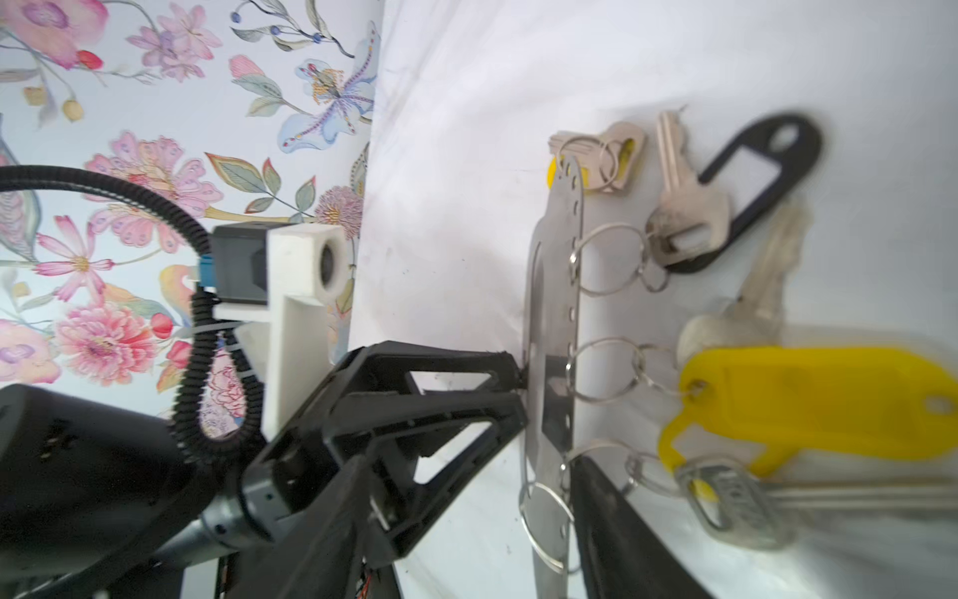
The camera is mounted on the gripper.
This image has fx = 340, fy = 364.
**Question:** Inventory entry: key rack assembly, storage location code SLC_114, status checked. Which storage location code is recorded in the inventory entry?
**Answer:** SLC_114

**Question:** aligned with the black tag at column 751, row 171 within 5 centimeters?
**Answer:** no

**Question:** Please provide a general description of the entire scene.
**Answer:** A black robotic gripper with a cable and a small white-mounted device is positioned beside a perforated metal strip from which several keys hang on rings. Some of the keys have yellow or black tags, and they lie against a plain white surface. A colourful floral pattern with flowers, leaves and a butterfly-like motif fills the upper left of the view.

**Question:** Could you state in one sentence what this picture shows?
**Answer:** The picture shows a black robotic gripper at a metal strip holding keys and coloured tags on rings, with a white surface and a floral pattern behind them.

**Question:** How far are the fingers' ends from the large yellow tag at column 809, row 400? Tell me briefly.
**Answer:** That's about 8.3 centimeters.

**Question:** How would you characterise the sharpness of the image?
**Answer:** Somewhat soft, with blurred areas

